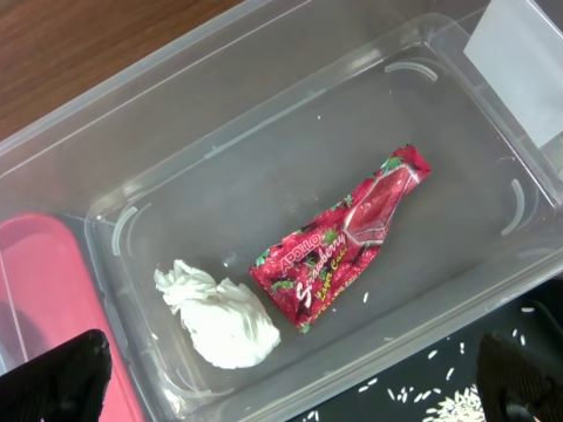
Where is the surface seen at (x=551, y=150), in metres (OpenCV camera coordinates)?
(0.164, -0.037, 0.224)

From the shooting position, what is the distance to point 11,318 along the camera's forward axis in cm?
18.8

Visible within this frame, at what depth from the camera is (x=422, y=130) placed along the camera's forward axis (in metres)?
0.267

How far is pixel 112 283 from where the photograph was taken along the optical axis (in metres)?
0.276

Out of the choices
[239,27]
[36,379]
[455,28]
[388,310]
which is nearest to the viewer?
[36,379]

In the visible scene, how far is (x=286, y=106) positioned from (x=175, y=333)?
7.16 inches

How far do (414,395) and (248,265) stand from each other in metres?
0.134

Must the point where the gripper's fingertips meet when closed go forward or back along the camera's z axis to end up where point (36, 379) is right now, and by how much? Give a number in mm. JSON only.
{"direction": "back", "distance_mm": 25}

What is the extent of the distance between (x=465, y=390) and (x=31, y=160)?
28.6cm

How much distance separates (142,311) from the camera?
27.0 centimetres

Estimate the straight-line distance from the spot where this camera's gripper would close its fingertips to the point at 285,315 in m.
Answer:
0.160

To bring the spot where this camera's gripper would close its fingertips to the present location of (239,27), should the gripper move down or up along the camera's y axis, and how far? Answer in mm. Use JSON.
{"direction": "up", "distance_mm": 134}

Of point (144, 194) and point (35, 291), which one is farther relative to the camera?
point (144, 194)

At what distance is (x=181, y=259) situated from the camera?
275 millimetres

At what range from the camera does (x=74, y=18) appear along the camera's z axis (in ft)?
1.167

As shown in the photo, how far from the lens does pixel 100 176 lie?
262mm

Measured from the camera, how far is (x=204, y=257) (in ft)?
0.895

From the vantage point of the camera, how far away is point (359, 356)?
0.155 meters

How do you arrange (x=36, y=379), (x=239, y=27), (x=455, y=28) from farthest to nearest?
(x=455, y=28) → (x=239, y=27) → (x=36, y=379)

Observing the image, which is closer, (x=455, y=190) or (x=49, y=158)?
(x=49, y=158)

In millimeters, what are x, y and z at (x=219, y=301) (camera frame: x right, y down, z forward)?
(-36, 54, 228)

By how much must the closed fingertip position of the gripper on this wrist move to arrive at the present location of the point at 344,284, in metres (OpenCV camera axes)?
(0.038, 0.012, 0.147)

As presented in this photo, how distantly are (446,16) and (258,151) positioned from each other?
6.74 inches

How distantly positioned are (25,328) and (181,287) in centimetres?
8.2

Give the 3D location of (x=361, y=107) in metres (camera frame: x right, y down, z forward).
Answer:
(0.059, -0.077, 0.278)

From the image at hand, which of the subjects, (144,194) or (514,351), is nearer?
(514,351)

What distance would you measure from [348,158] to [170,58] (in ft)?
0.442
